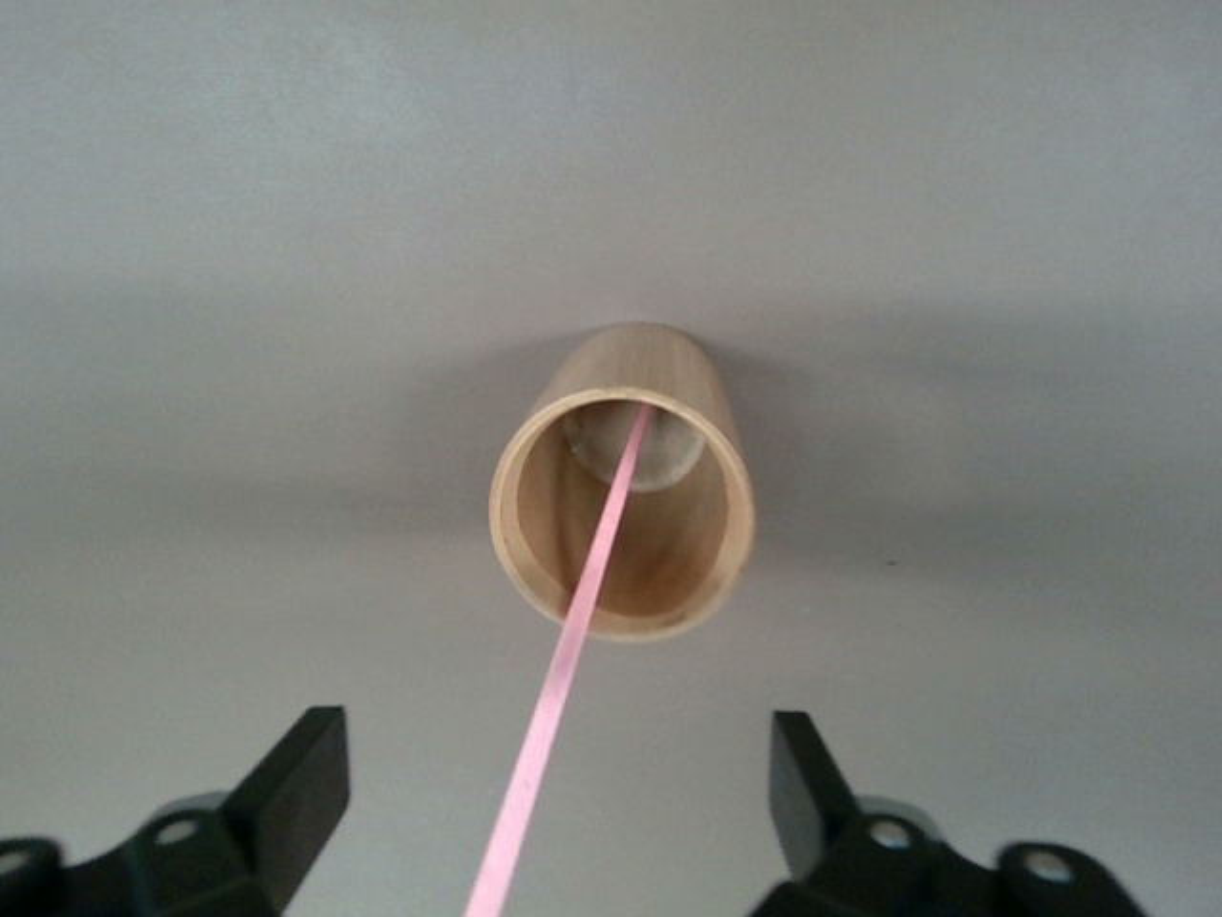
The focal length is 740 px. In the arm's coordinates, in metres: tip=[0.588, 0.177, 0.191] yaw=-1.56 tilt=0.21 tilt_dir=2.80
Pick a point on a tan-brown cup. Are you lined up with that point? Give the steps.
Tan-brown cup: pixel (579, 453)
Where the gripper would land: (596, 577)
Gap right in the image ≈ -0.016 m
Gap up in the image ≈ 0.008 m
Image right, in the arm's axes = (cos(yaw), sin(yaw)) = (cos(-1.56), sin(-1.56)) = (0.011, -1.000)
Image up, in the arm's axes = (-sin(yaw), cos(yaw)) = (1.000, 0.011)
Move = gap right * image right + gap up * image up = -0.016 * (0.011, -1.000) + 0.008 * (1.000, 0.011) = (0.008, 0.016) m
New position = tip + move = (0.588, 0.177) + (0.008, 0.016) = (0.596, 0.193) m
Distance to move = sqrt(0.008^2 + 0.016^2) = 0.018 m
Lined up (within 0.02 m)? 0.018 < 0.02, so yes
